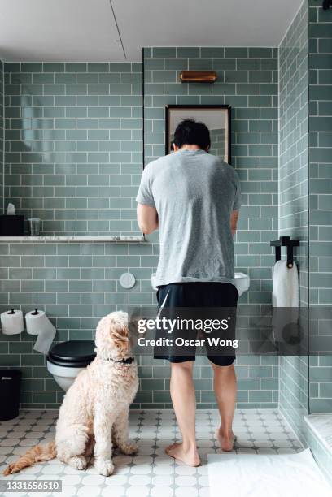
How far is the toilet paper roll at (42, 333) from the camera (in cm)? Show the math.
Opposite edges: (30, 311), (47, 354)
Real size ≈ 29.9 cm
Apparent size = √((47 − 30)² + (354 − 311)²) = 46 px
Focal length ≈ 420 px
Depth = focal length × real size / apparent size = 420 × 29.9 / 46 = 273.0 cm
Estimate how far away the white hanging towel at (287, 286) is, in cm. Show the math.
Opposite edges: (286, 260), (285, 307)
Real size ≈ 26.5 cm
Apparent size = √((286 − 285)² + (307 − 260)²) = 47 px
Depth = focal length × real size / apparent size = 420 × 26.5 / 47 = 236.8 cm
